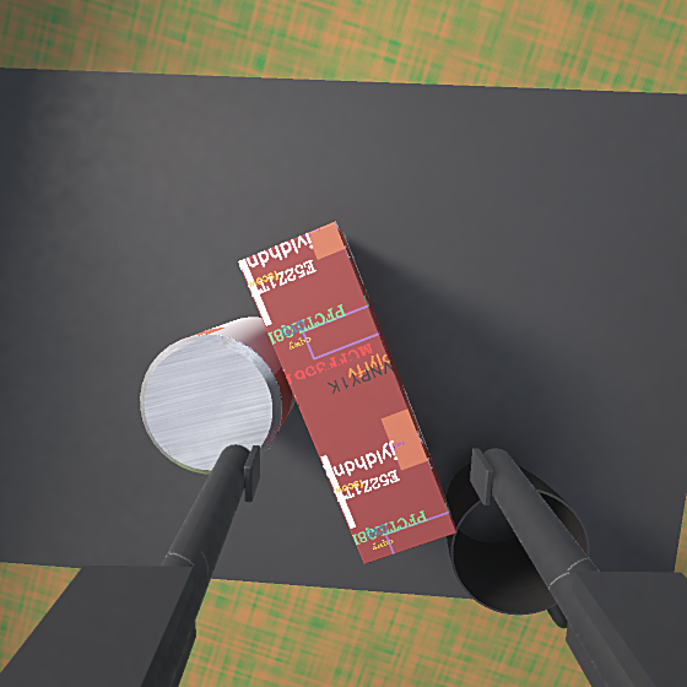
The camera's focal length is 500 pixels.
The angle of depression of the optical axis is 82°.
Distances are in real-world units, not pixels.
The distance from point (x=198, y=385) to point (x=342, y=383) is 7 cm.
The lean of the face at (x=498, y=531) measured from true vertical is 90°.
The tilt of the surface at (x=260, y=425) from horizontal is 0°.
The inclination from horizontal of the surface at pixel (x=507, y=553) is 80°.
